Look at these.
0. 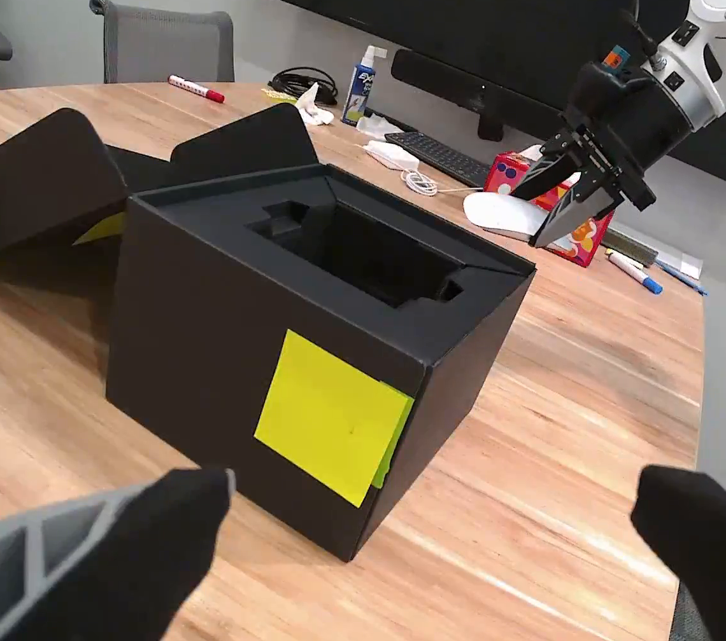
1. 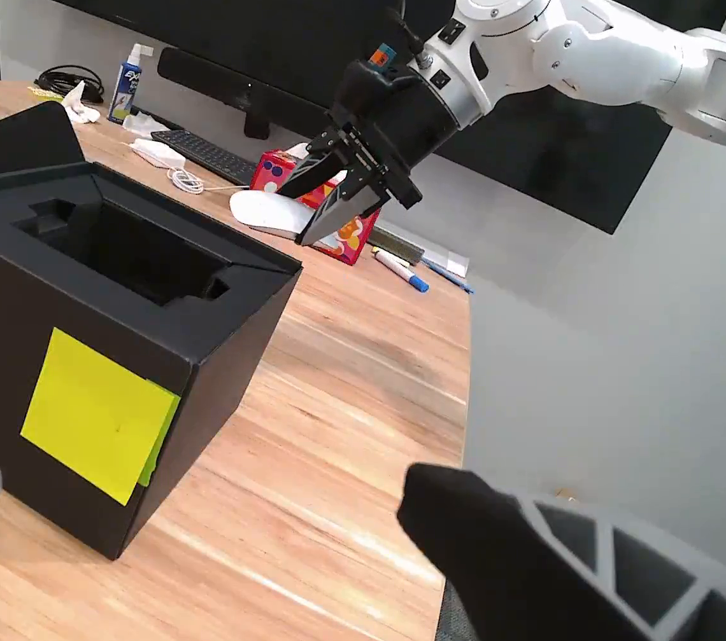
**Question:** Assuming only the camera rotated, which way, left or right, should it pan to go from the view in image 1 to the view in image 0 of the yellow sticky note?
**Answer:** left

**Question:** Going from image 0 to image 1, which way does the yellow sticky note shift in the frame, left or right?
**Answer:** left

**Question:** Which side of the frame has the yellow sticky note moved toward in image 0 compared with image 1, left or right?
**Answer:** right

